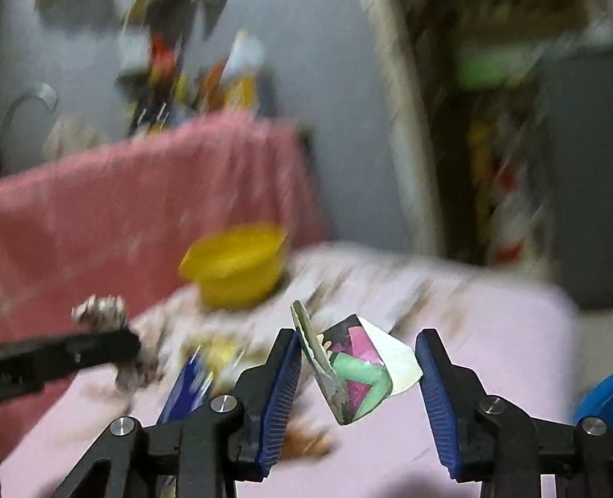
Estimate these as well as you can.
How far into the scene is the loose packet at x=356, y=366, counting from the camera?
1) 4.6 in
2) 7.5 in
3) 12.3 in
1) 4.6 in
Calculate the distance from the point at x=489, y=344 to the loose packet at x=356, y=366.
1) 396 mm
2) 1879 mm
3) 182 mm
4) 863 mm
3) 182 mm
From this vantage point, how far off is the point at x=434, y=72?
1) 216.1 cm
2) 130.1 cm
2) 130.1 cm
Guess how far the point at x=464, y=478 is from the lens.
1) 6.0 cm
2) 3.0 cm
1) 6.0 cm
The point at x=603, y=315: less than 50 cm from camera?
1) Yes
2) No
2) No
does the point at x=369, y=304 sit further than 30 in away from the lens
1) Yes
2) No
2) No
